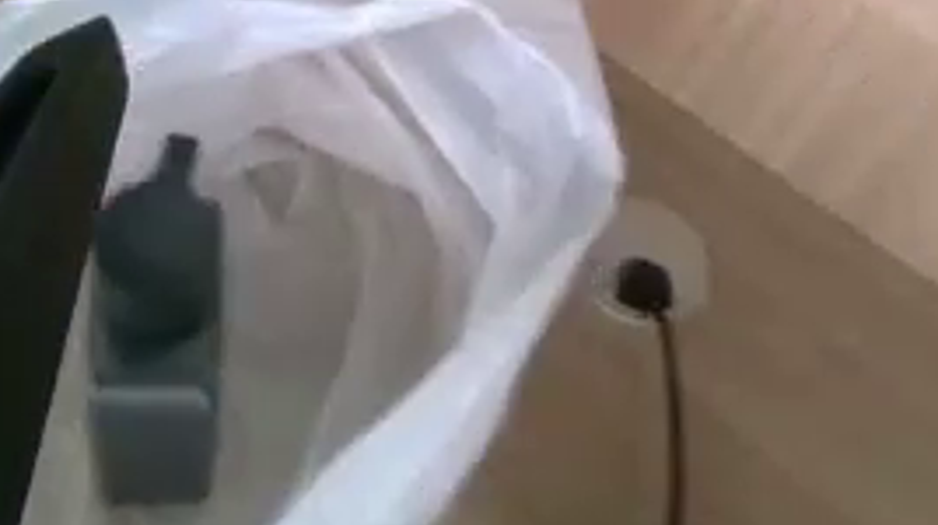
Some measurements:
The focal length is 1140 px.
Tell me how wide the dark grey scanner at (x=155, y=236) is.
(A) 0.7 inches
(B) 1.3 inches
B
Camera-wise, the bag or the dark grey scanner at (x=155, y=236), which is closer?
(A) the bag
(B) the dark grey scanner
B
